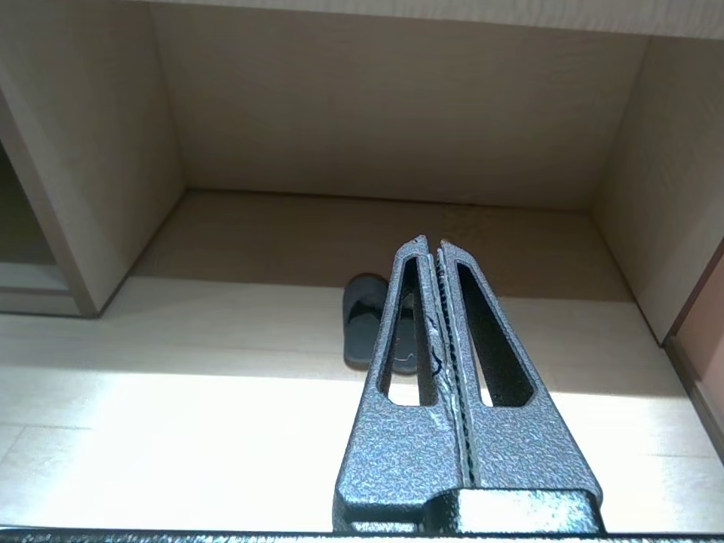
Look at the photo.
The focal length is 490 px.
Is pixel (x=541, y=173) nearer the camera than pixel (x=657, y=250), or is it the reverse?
Pixel (x=657, y=250)

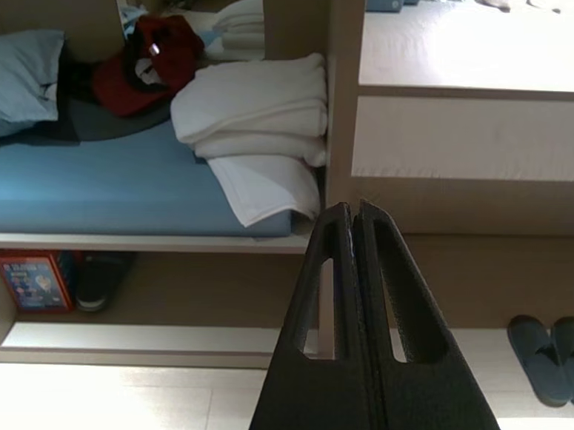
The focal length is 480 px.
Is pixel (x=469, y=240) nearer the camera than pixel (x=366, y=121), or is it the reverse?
Pixel (x=366, y=121)

